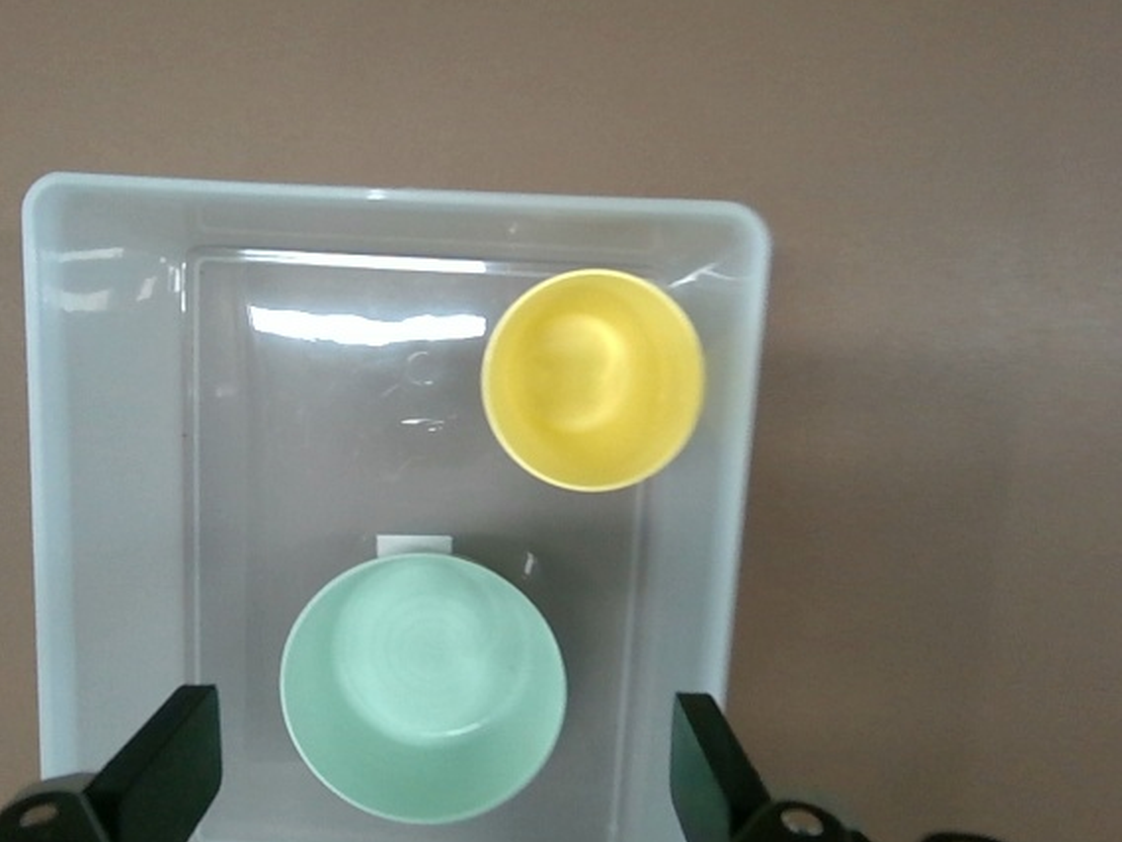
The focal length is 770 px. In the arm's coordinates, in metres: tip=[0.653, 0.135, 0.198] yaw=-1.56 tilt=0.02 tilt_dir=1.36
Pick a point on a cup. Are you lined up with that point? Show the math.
Cup: pixel (593, 378)
Where the gripper would land: (484, 542)
Gap right in the picture ≈ 0.052 m
Gap up in the picture ≈ 0.075 m
Picture right, in the arm's axes = (cos(yaw), sin(yaw)) = (cos(-1.56), sin(-1.56)) = (0.011, -1.000)
Picture up, in the arm's axes = (-sin(yaw), cos(yaw)) = (1.000, 0.011)
Move = gap right * picture right + gap up * picture up = 0.052 * (0.011, -1.000) + 0.075 * (1.000, 0.011) = (0.076, -0.051) m
Goal = tip + move = (0.653, 0.135) + (0.076, -0.051) = (0.729, 0.084) m
Length of the move = sqrt(0.076^2 + (-0.051)^2) = 0.092 m
Lined up (within 0.02 m)? 0.092 >= 0.02, so no
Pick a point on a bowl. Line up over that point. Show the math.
Bowl: pixel (425, 684)
Where the gripper would land: (484, 542)
Gap right in the picture ≈ -0.030 m
Gap up in the picture ≈ -0.069 m
Picture right, in the arm's axes = (cos(yaw), sin(yaw)) = (cos(-1.56), sin(-1.56)) = (0.011, -1.000)
Picture up, in the arm's axes = (-sin(yaw), cos(yaw)) = (1.000, 0.011)
Move = gap right * picture right + gap up * picture up = -0.030 * (0.011, -1.000) + (-0.069) * (1.000, 0.011) = (-0.069, 0.029) m
Goal = tip + move = (0.653, 0.135) + (-0.069, 0.029) = (0.584, 0.164) m
Length of the move = sqrt((-0.069)^2 + 0.029^2) = 0.075 m
Lined up before the move (within 0.02 m)? 0.075 >= 0.02, so no
